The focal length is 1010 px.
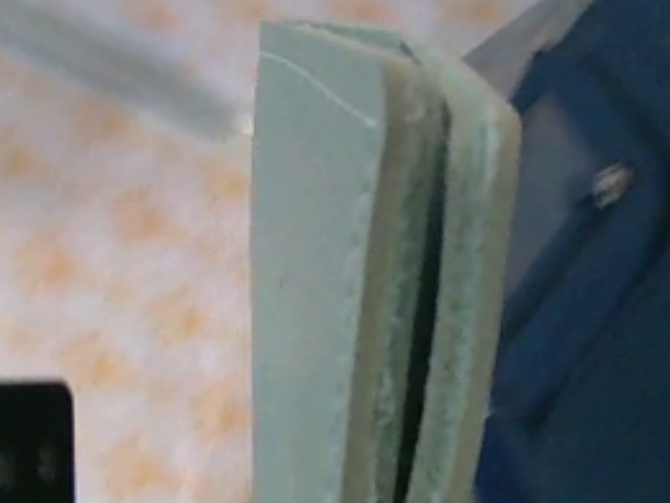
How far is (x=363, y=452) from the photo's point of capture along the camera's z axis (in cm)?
6.7

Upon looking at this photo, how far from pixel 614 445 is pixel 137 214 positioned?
0.64m

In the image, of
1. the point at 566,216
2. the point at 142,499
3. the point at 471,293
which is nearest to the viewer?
the point at 471,293

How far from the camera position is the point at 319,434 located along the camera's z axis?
0.247 ft

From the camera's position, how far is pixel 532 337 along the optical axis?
16.34 inches

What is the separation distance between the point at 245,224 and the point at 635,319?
0.64 meters

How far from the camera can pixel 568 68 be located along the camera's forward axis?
1.524 ft

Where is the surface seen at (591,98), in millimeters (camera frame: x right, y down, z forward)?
(111, -65, 437)

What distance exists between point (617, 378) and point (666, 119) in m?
0.11

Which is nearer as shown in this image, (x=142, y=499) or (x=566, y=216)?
(x=566, y=216)

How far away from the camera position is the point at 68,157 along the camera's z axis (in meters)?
0.89

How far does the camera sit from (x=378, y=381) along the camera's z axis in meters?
0.07

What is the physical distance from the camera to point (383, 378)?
6.6 cm

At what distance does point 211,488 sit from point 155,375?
111 millimetres

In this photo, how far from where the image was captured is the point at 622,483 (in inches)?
12.92

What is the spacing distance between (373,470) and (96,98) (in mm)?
891

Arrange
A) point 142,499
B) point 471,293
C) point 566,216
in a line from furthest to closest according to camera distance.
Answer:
point 142,499
point 566,216
point 471,293

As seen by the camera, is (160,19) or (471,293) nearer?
(471,293)

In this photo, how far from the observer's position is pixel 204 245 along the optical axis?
0.93 meters

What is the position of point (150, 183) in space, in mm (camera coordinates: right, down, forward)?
(-166, -60, 923)

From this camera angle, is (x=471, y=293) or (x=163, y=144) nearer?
(x=471, y=293)

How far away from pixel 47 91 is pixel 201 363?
0.27 m

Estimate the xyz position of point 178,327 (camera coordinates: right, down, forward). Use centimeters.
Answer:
(-13.9, 6.9, 90.1)
